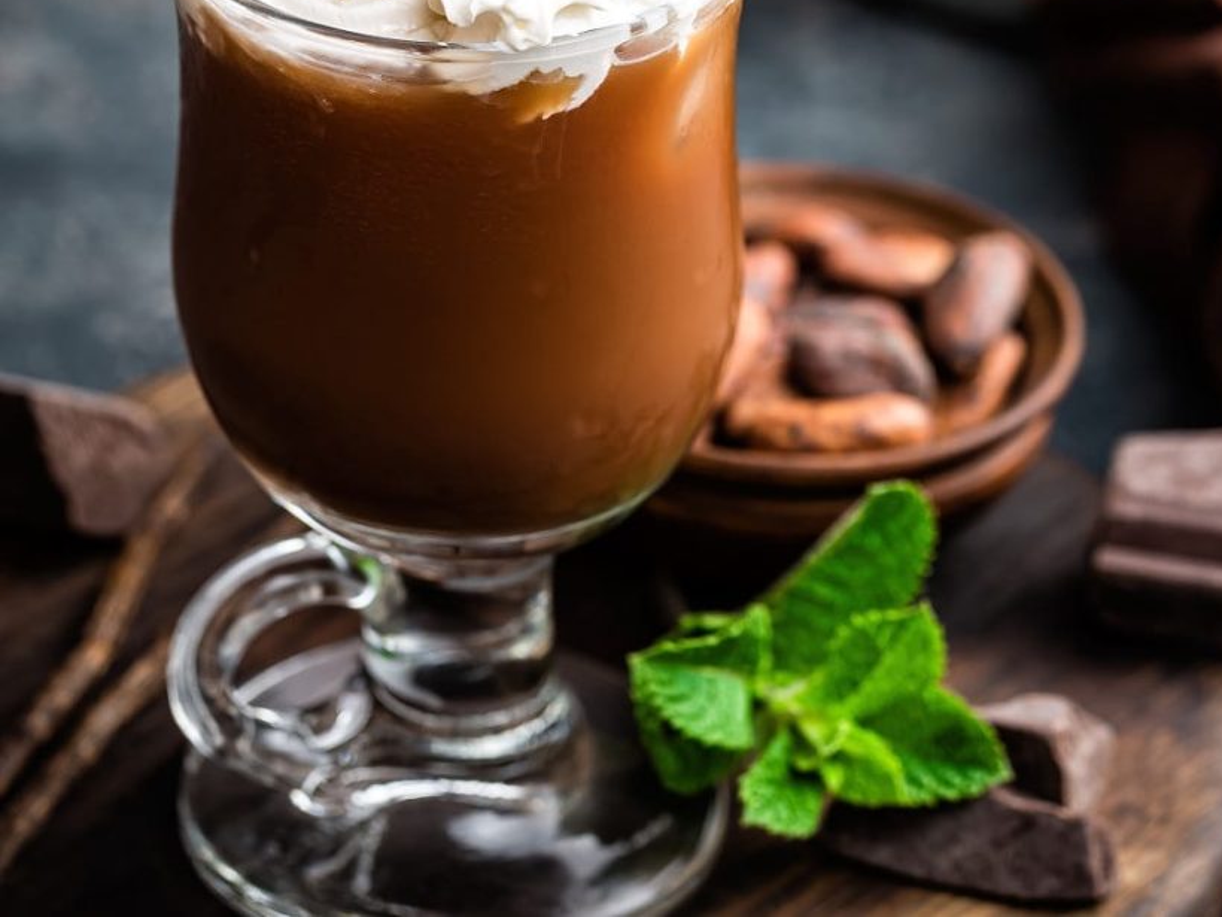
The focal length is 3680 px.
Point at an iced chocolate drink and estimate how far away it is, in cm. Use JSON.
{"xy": [456, 105], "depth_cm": 44.6}
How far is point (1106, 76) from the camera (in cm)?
69.8
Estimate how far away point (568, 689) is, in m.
0.545
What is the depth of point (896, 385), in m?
0.560
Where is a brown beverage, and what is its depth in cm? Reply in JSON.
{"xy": [458, 273], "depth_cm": 46.0}
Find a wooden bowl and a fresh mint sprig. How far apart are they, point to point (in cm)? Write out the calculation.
Wooden bowl: at (793, 522), depth: about 54.4 cm
Fresh mint sprig: at (821, 683), depth: about 52.2 cm
Gap in the image plane: about 2.2 cm
Depth gap = 54.4 - 52.2 = 2.2 cm
Total distance = sqrt(gap in the image plane^2 + depth gap^2) = sqrt(2.2^2 + 2.2^2) = 3.1 cm
